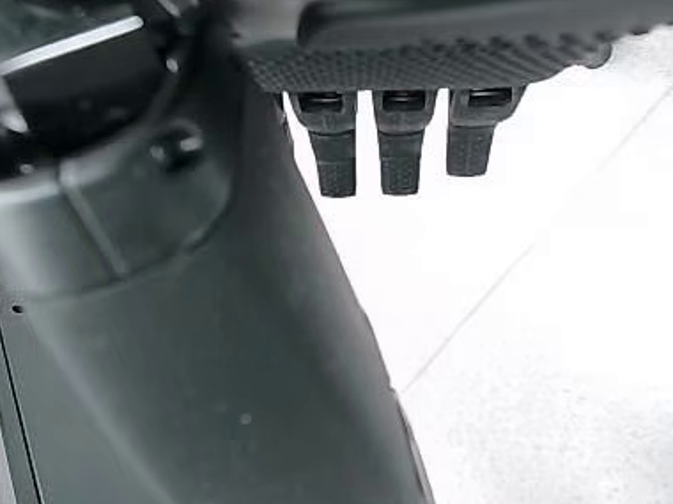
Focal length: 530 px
Query: depth from camera for point column 381, row 59
Use centimeters.
Result: 7.6
Query: checking depth order, point column 201, row 404 or point column 615, row 338 nearer the camera?
Result: point column 201, row 404
Query: Checking: how far is point column 447, row 446 from point column 381, row 59, in centimeters?
Result: 61.2
Query: Farther one, point column 411, row 444 or point column 659, row 45?
Result: point column 659, row 45
Query: how far away is point column 597, row 312 from the camera in this shot
Use centimeters.
Result: 54.0
Query: Guess how far point column 447, row 446 is from the lens. Use centimeters.
Result: 62.1
Query: In three-dimensional space, how far apart are point column 597, row 312 and point column 411, row 444, in centimeters?
Result: 51.9
